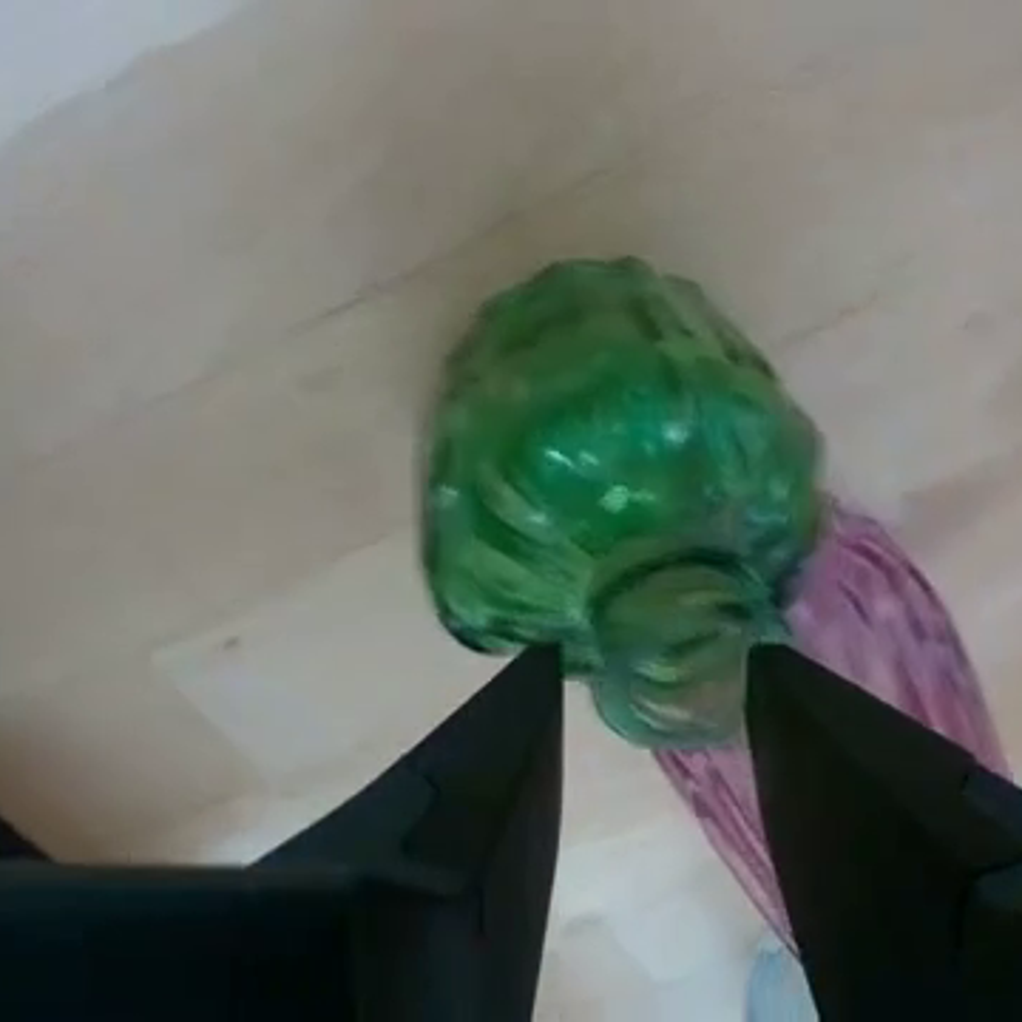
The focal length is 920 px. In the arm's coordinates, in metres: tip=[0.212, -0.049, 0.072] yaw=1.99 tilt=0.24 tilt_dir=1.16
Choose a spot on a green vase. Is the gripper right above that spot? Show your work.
Green vase: pixel (623, 492)
Going straight down, the gripper lands at: (624, 607)
Offset right in the picture ≈ 0.002 m
Offset up in the picture ≈ 0.011 m
Picture right, in the arm's axes = (cos(yaw), sin(yaw)) = (cos(1.99), sin(1.99)) = (-0.407, 0.913)
Picture up, in the arm's axes = (-sin(yaw), cos(yaw)) = (-0.913, -0.407)
Move = offset right × picture right + offset up × picture up = 0.002 × (-0.407, 0.913) + 0.011 × (-0.913, -0.407) = (-0.011, -0.003) m
New position = tip + move = (0.212, -0.049) + (-0.011, -0.003) = (0.201, -0.052) m
Distance to move = √((-0.011)² + (-0.003)²) = 0.011 m
Lined up (within 0.02 m)? 0.011 < 0.02, so yes
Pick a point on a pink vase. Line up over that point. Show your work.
Pink vase: pixel (858, 640)
Going straight down, the gripper lands at: (624, 607)
Offset right in the picture ≈ 0.051 m
Offset up in the picture ≈ -0.035 m
Picture right, in the arm's axes = (cos(yaw), sin(yaw)) = (cos(1.99), sin(1.99)) = (-0.407, 0.913)
Picture up, in the arm's axes = (-sin(yaw), cos(yaw)) = (-0.913, -0.407)
Move = offset right × picture right + offset up × picture up = 0.051 × (-0.407, 0.913) + (-0.035) × (-0.913, -0.407) = (0.011, 0.061) m
New position = tip + move = (0.212, -0.049) + (0.011, 0.061) = (0.223, 0.012) m
Distance to move = √(0.011² + 0.061²) = 0.062 m
Lined up before the move (within 0.02 m)? 0.062 ≥ 0.02, so no
